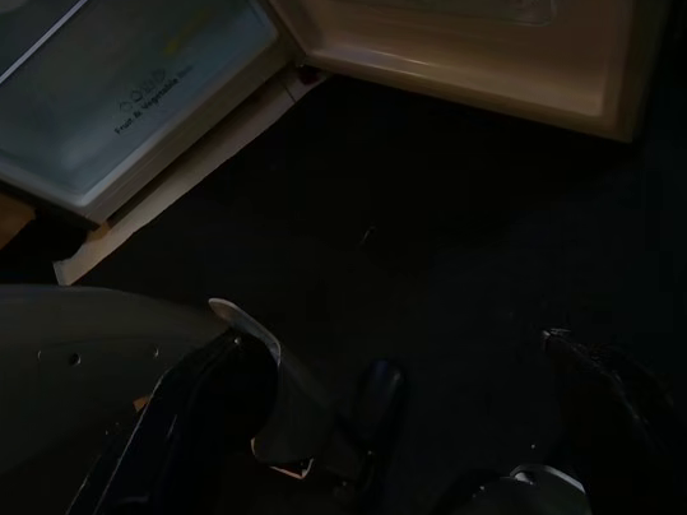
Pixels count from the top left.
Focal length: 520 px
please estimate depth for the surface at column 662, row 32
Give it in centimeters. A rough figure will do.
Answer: Approximately 46 cm
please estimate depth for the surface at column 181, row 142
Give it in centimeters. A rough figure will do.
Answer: Approximately 82 cm
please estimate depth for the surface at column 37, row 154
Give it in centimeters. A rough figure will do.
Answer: Approximately 80 cm
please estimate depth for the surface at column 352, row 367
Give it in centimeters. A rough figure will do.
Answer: Approximately 66 cm
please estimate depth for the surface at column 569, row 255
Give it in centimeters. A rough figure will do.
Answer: Approximately 58 cm
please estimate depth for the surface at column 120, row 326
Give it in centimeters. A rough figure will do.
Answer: Approximately 25 cm
